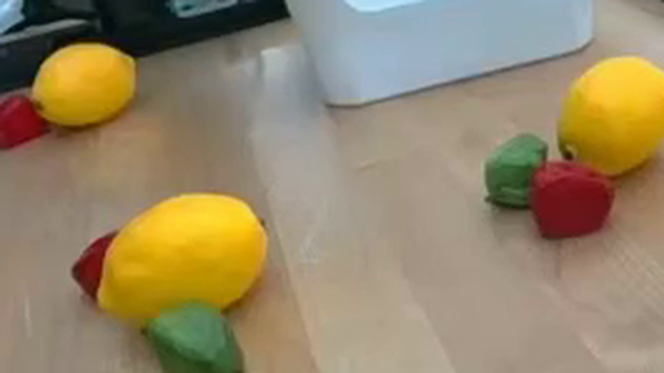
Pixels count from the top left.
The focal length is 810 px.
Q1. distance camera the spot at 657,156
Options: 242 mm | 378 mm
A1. 378 mm

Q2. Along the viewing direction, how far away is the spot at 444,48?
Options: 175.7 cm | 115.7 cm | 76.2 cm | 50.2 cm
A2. 50.2 cm

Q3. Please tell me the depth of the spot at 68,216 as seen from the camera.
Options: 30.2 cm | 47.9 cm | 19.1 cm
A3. 47.9 cm

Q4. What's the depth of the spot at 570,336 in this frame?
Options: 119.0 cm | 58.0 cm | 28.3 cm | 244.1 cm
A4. 28.3 cm

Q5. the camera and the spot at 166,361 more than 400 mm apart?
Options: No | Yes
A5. No

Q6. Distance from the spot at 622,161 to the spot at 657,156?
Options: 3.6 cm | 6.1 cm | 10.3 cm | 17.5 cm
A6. 3.6 cm

